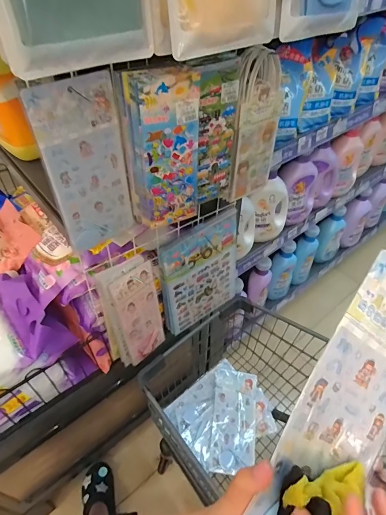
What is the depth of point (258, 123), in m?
0.617
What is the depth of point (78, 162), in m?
0.508
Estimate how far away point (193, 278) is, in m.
0.866
